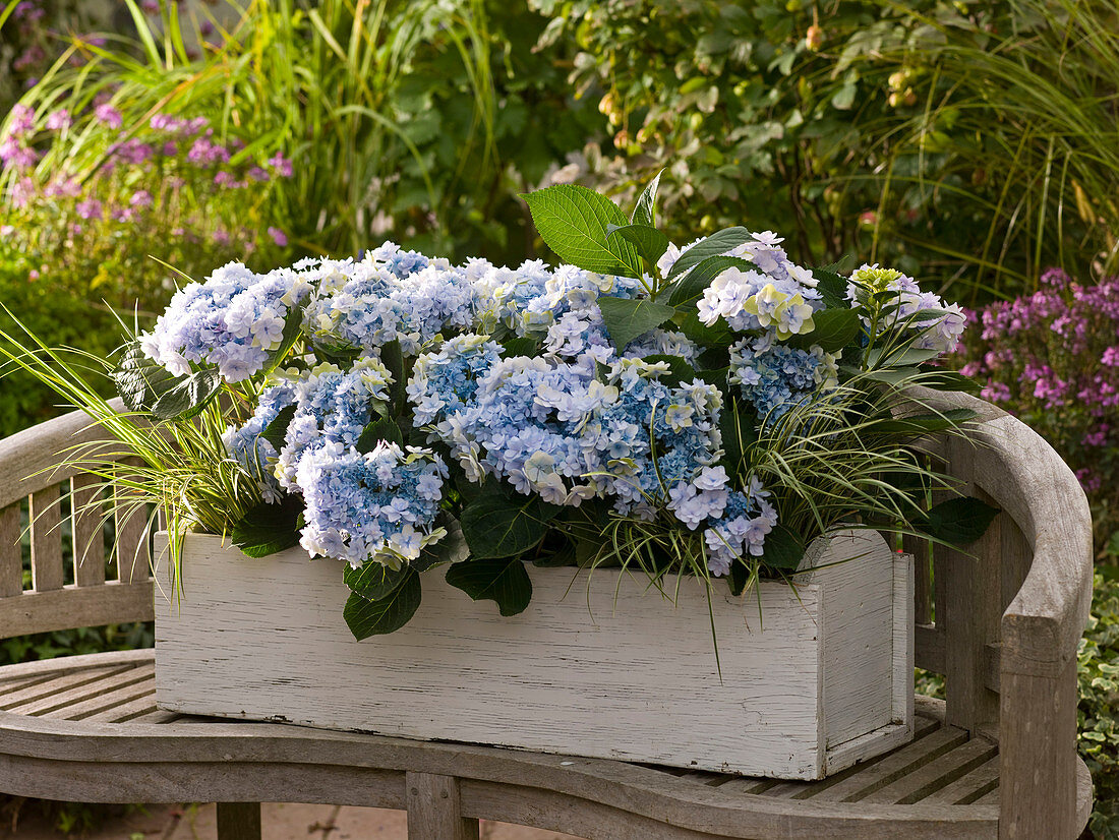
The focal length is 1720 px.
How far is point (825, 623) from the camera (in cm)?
173.6
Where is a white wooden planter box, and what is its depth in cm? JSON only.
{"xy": [564, 660], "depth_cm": 179.6}
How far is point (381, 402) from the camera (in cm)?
179.3
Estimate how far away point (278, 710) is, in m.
1.92
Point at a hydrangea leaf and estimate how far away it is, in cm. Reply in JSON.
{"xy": [583, 230], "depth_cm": 183.4}
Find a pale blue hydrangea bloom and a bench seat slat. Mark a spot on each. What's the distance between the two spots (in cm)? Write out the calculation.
Pale blue hydrangea bloom: pixel (227, 321), depth: about 174.7 cm
Bench seat slat: pixel (891, 766), depth: about 179.8 cm
Difference in the image plane: about 82.7 cm
Depth difference = 179.8 - 174.7 = 5.1 cm
Distance = sqrt(difference in the image plane^2 + depth difference^2) = sqrt(82.7^2 + 5.1^2) = 82.9 cm
